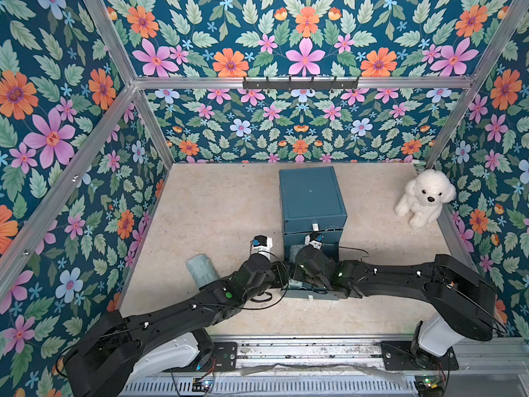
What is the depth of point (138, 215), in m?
1.031
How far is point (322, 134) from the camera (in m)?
1.148
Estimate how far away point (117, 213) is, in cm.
90.6
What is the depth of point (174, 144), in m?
1.183
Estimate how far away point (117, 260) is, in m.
0.902
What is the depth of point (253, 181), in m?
1.162
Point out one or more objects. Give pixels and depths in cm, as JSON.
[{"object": "white plush dog toy", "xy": [425, 195], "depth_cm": 90.7}, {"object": "aluminium front rail", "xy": [364, 366], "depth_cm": 73.8}]
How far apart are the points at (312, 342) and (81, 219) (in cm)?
73.8
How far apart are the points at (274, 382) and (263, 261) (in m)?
0.348
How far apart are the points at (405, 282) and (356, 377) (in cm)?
39.2
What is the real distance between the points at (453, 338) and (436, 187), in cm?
50.1
